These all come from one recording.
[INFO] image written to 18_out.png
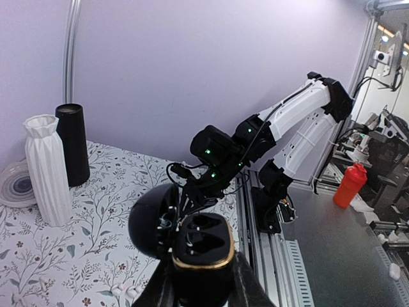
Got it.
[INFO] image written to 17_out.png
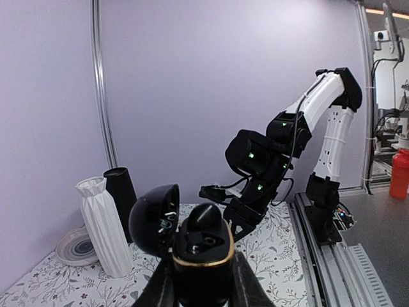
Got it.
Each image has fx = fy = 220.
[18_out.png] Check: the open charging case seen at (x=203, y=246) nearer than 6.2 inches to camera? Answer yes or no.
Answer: yes
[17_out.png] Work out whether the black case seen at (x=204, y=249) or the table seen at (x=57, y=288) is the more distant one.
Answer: Of the black case seen at (x=204, y=249) and the table seen at (x=57, y=288), the camera is farther from the table.
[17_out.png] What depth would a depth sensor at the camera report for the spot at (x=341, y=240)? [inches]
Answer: The camera is separated from the spot at (x=341, y=240) by 17.6 inches.
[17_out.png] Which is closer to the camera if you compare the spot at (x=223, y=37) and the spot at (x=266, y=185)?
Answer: When the spot at (x=223, y=37) and the spot at (x=266, y=185) are compared by distance to the camera, the closer is the spot at (x=266, y=185).
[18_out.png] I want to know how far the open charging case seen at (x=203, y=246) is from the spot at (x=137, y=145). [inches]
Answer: The straight-line distance between the open charging case seen at (x=203, y=246) and the spot at (x=137, y=145) is 30.7 inches.
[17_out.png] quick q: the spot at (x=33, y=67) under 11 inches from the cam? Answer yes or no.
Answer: no
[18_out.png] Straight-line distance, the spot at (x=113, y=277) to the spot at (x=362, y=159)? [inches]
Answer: From the spot at (x=113, y=277) to the spot at (x=362, y=159) it is 55.5 inches.
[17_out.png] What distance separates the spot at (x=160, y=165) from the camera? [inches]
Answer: Measured from the camera, the spot at (x=160, y=165) is 33.5 inches away.
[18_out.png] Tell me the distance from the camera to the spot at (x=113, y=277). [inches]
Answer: By my estimate, the spot at (x=113, y=277) is 13.4 inches from the camera.
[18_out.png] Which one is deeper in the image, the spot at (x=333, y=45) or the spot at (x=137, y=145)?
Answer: Ranking the spot at (x=137, y=145) and the spot at (x=333, y=45) by depth, the farther comes out as the spot at (x=137, y=145).
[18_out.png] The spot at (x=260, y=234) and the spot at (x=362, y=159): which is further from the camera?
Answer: In terms of distance to the camera, between the spot at (x=260, y=234) and the spot at (x=362, y=159) the larger belongs to the spot at (x=362, y=159).
